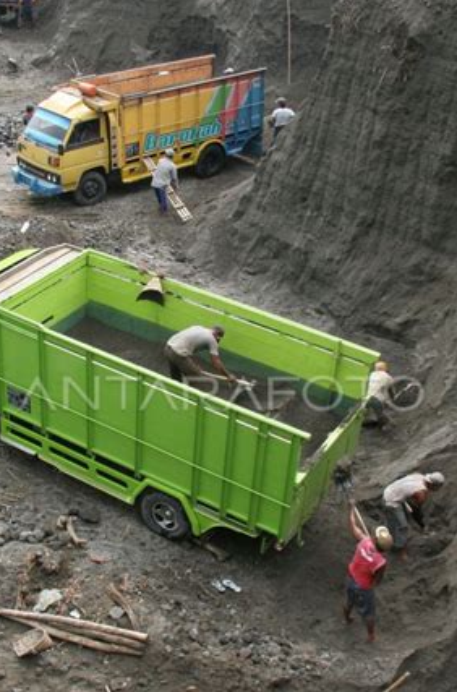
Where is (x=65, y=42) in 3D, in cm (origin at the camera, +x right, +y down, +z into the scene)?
(-472, -876, 2809)

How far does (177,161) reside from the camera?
20.9 m

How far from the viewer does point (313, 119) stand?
16089 millimetres

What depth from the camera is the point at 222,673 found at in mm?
9233

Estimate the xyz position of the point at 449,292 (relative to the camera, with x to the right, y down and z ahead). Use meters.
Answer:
(3.20, -0.77, 13.91)

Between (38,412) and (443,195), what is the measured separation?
6.78 m

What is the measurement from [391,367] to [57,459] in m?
5.14

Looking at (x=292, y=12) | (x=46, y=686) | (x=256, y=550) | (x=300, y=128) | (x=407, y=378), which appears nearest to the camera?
(x=46, y=686)

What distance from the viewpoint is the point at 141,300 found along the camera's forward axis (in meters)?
12.4

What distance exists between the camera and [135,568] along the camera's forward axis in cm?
1051

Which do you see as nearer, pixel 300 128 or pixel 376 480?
pixel 376 480

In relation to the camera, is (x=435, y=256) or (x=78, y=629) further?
(x=435, y=256)

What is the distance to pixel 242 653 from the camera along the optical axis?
31.0ft

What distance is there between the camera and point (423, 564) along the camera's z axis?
1040cm

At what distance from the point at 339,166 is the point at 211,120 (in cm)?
612

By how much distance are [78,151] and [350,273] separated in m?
6.96

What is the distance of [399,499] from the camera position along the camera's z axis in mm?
10336

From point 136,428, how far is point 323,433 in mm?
2209

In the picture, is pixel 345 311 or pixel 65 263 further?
pixel 345 311

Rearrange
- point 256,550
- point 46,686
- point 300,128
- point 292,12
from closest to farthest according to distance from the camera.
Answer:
1. point 46,686
2. point 256,550
3. point 300,128
4. point 292,12

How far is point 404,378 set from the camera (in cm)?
1312

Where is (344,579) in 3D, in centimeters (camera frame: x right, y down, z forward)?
(129, 260, 1053)

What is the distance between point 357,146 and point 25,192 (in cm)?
849
